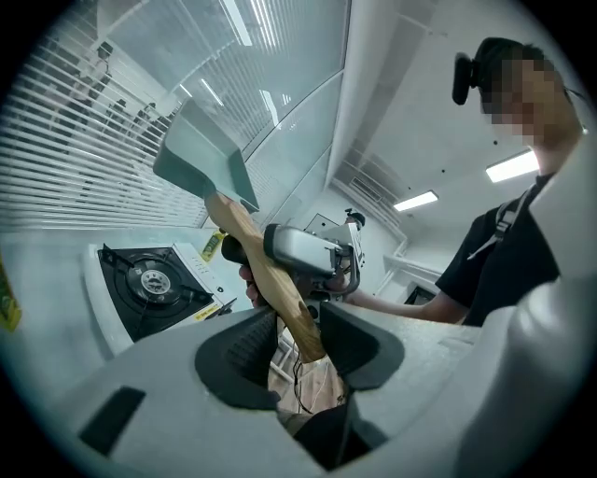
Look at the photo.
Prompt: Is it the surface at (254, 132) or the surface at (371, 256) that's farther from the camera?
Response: My answer is the surface at (371, 256).

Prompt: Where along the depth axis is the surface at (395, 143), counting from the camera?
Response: Roughly 6.2 ft from the viewpoint.

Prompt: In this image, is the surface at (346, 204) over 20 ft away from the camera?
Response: nope

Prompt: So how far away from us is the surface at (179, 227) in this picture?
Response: It's 2.0 ft away.

